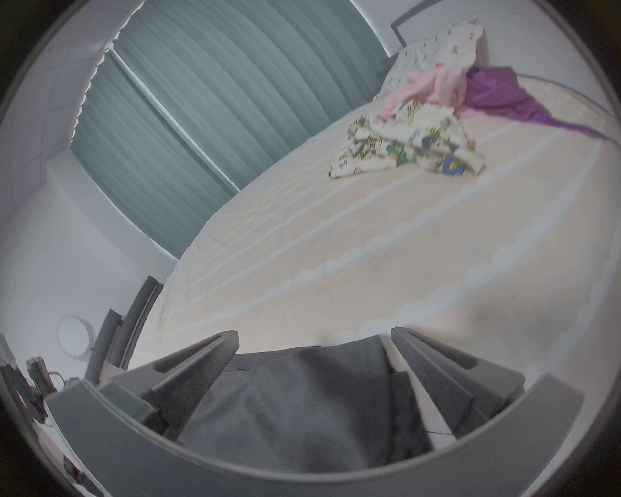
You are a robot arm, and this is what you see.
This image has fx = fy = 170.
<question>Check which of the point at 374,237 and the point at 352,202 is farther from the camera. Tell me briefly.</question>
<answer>The point at 352,202.</answer>
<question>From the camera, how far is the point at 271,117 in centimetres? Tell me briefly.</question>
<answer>Estimated at 113.2cm.</answer>
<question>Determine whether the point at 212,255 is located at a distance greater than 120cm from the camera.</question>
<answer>No</answer>
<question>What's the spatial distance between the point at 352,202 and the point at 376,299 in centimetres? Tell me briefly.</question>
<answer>I'd say 14.9cm.</answer>
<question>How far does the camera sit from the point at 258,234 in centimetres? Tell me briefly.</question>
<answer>Approximately 36.0cm.</answer>
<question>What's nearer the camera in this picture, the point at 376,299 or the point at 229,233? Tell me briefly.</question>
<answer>Pretty sure it's the point at 376,299.</answer>
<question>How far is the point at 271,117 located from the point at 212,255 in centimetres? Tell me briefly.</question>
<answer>Approximately 125.4cm.</answer>
